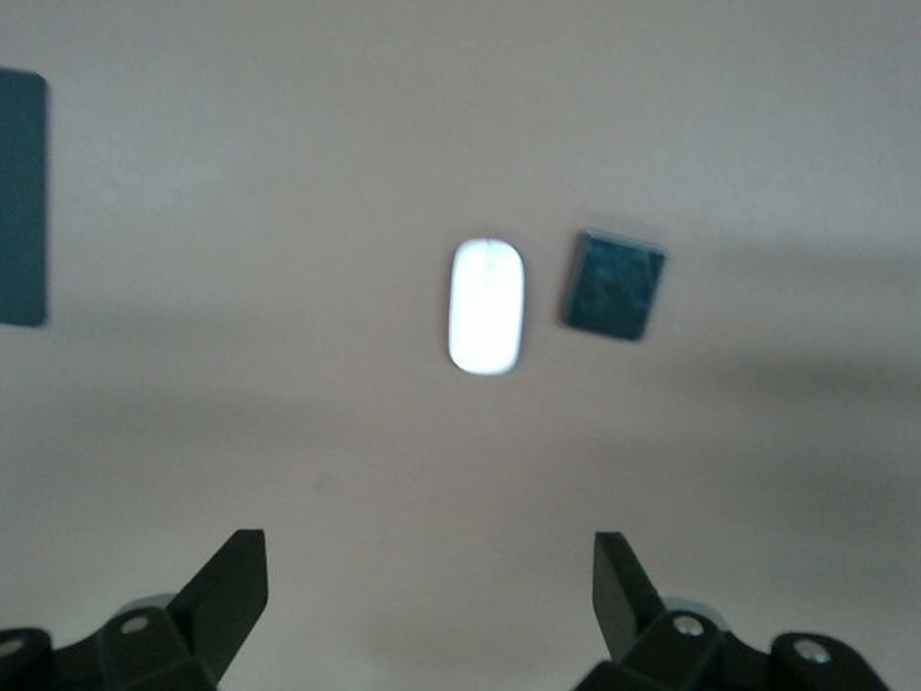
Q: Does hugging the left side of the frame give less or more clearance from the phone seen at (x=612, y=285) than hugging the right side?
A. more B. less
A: A.
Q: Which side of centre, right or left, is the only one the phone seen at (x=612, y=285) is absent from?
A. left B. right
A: A.
